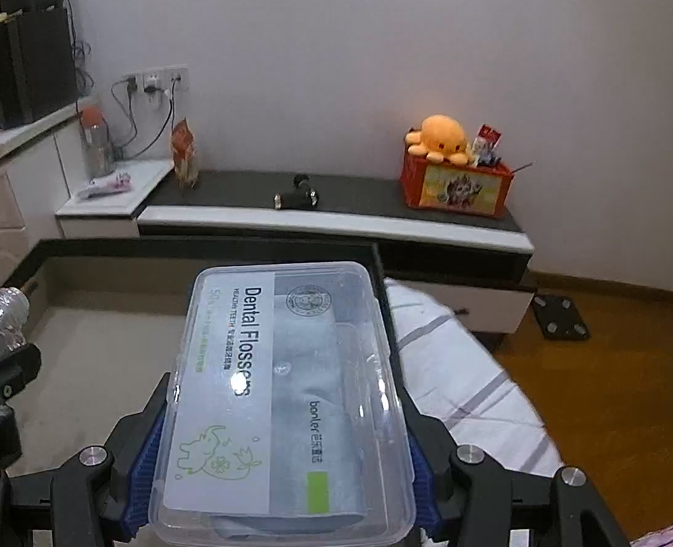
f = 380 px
What's the camera depth reading for the surface at (46, 483)? 5.5 cm.
How much distance separates the camera from the surface at (335, 36)? 102.8 cm.
Can you see whether the surface at (138, 89) or the surface at (415, 328) is farther from the camera? The surface at (138, 89).
what is distance of the surface at (453, 217) to the camera 112.5 cm.
How far are the surface at (46, 483) and the surface at (207, 373) from each other? 5.1 cm.
Distance from camera to the surface at (261, 108): does it exceed 50 cm? Reply YES or NO. YES.
How far is the surface at (453, 217) away from the surface at (415, 328)? 91.5 cm.
